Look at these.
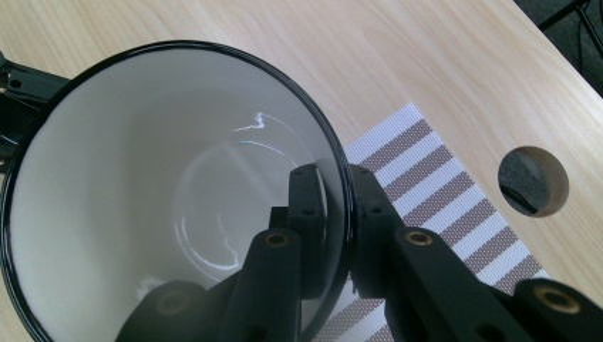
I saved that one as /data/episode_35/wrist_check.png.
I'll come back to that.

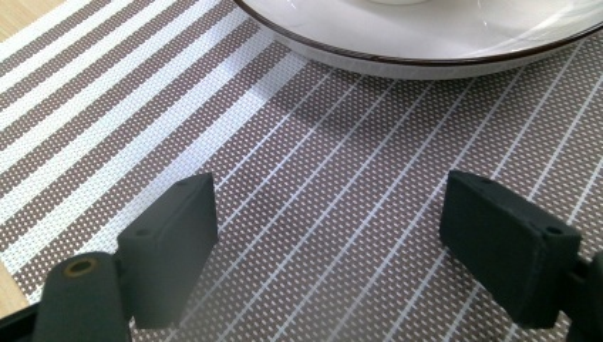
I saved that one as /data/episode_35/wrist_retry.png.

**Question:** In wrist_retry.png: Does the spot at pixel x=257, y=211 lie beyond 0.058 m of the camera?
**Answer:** yes

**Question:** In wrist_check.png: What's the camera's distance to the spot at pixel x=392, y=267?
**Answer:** approx. 0.072 m

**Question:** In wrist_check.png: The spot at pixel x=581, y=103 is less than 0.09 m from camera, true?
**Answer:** no

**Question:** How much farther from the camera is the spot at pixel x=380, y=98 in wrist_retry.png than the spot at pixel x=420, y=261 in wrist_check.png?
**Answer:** 0.066 m

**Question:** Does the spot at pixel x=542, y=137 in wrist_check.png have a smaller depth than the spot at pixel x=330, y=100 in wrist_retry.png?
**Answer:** no

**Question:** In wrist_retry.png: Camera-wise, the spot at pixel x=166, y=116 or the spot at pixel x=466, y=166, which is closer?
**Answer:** the spot at pixel x=466, y=166

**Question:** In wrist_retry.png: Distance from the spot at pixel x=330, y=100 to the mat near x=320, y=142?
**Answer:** approx. 0.021 m

